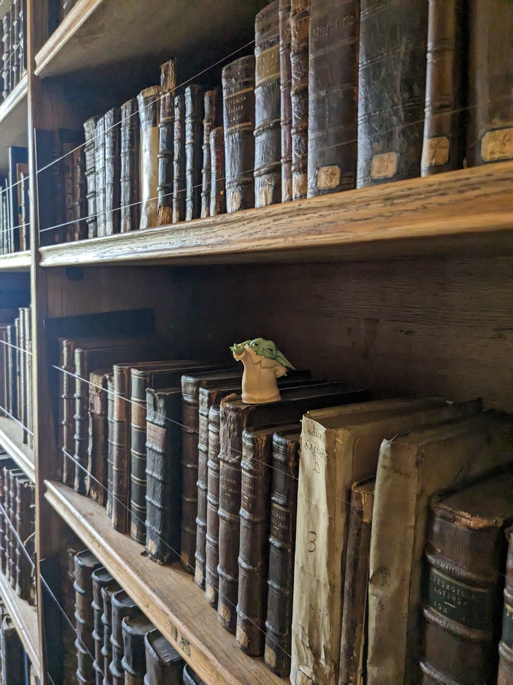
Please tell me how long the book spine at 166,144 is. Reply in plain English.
Probably 16.3 cm.
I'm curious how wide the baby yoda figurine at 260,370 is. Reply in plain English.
Close to 4.3 cm.
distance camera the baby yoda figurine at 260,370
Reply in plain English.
That's 59.0 cm.
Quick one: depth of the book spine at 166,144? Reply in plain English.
Estimated at 66.7 cm.
